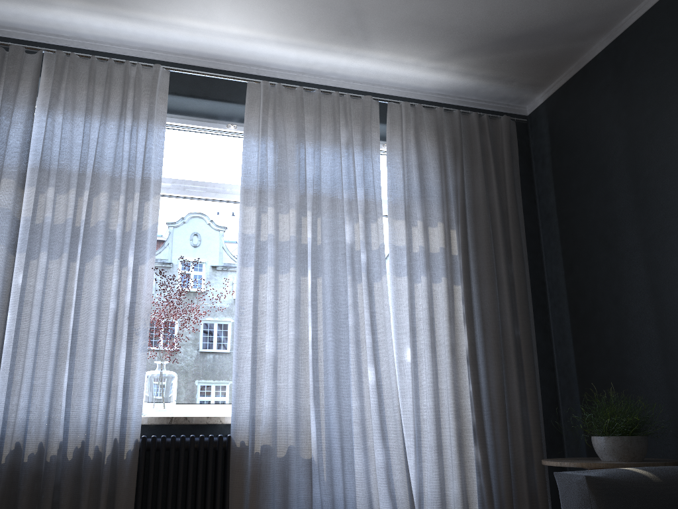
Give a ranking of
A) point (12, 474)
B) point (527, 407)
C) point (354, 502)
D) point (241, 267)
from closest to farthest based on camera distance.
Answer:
point (12, 474) < point (354, 502) < point (241, 267) < point (527, 407)

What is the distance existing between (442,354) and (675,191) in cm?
147

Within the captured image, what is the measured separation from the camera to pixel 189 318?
3.43 meters

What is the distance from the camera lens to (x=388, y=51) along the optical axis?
3.62 metres

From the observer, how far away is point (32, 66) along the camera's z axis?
3208mm

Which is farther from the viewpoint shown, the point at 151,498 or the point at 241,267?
the point at 241,267

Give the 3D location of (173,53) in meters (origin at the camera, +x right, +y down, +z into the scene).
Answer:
(-1.01, -1.29, 3.60)

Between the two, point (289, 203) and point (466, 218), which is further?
point (466, 218)

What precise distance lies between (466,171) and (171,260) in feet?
6.33

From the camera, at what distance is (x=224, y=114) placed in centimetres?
378

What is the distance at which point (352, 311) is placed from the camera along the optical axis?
3280 mm

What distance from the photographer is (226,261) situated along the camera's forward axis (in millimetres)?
3584

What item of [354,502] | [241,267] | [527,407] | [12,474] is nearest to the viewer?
[12,474]

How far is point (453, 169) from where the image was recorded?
376 cm

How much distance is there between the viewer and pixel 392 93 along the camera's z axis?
3.98 metres

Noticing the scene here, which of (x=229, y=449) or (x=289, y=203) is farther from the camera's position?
(x=289, y=203)

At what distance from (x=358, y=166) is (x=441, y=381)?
137 cm

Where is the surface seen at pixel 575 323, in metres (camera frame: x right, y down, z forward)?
(1.46, 0.36, 3.62)

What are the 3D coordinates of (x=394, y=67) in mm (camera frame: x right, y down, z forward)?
(355, -1263, 3774)

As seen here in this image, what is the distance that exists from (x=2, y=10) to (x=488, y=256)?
10.2ft

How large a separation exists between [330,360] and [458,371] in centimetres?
75

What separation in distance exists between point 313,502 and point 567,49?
119 inches

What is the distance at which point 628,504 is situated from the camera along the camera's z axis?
213cm
